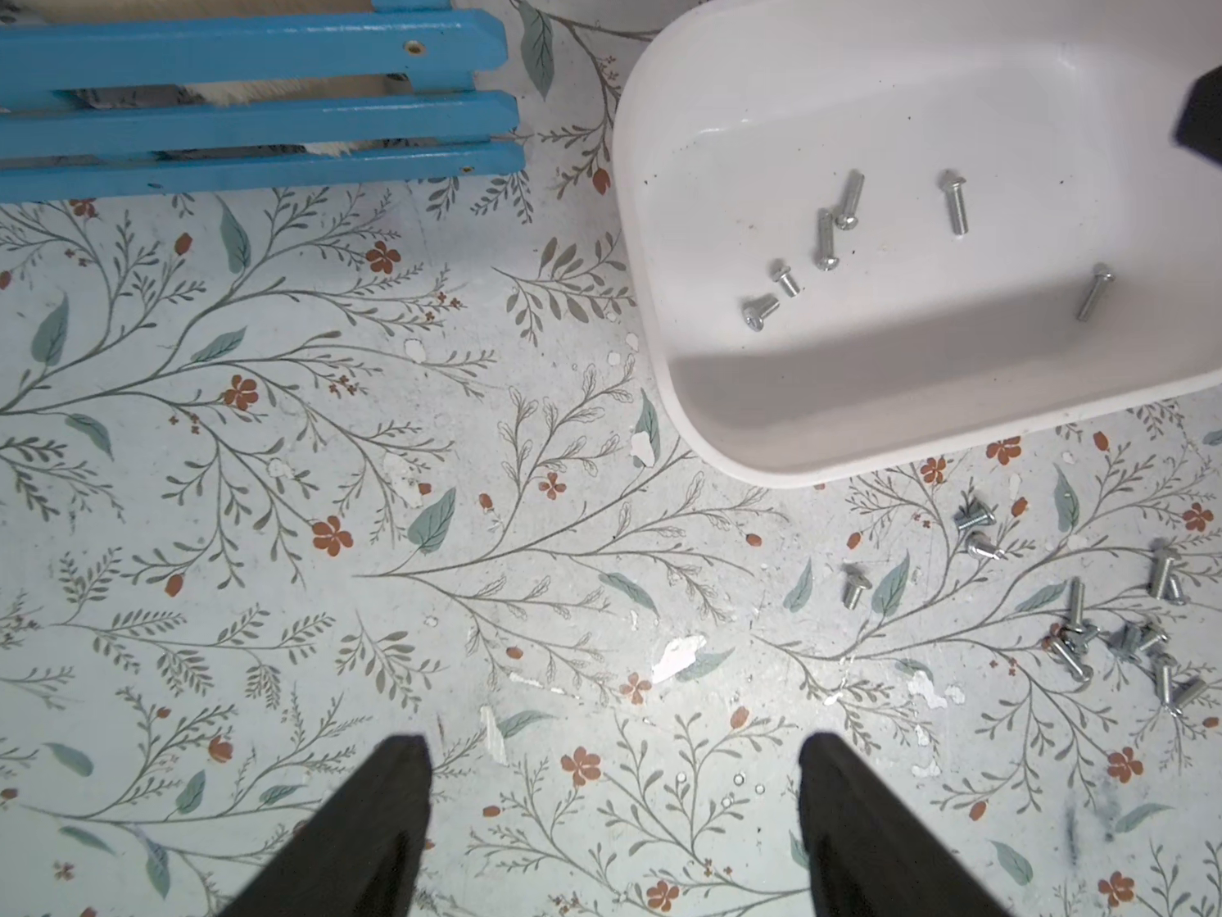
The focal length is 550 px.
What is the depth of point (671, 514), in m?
0.27
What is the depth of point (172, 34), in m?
0.16
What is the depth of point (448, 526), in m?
0.27
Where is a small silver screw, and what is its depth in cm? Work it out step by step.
Pixel: (853, 180)
Edges: (843, 230), (862, 173)
Apparent size = sqrt((862 - 843)^2 + (230 - 173)^2) = 60 px
Real size ≈ 2.7 cm
Depth = focal length * real size / apparent size = 550 * 2.7 / 60 = 24.8 cm
